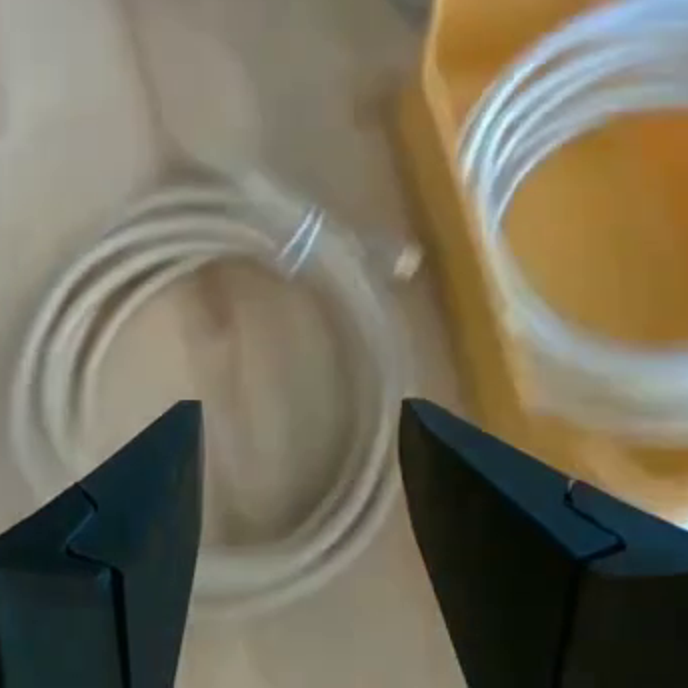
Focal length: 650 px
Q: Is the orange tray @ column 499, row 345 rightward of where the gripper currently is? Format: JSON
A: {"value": true}
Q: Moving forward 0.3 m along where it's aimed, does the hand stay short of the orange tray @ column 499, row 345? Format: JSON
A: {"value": false}
